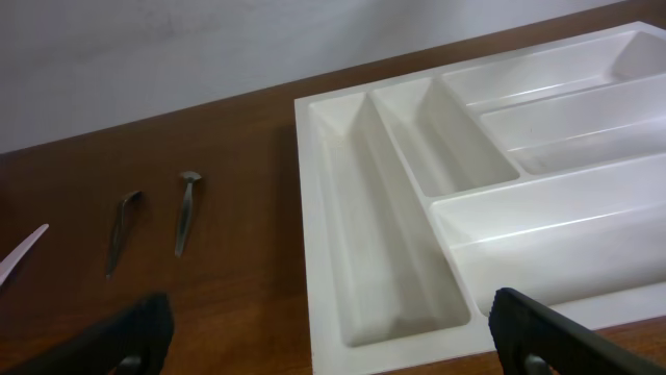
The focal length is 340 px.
Query: Say whether the metal spoon @ (190, 176) is less than 0.19 meters from the pincer tips.
A: No B: Yes
Result: A
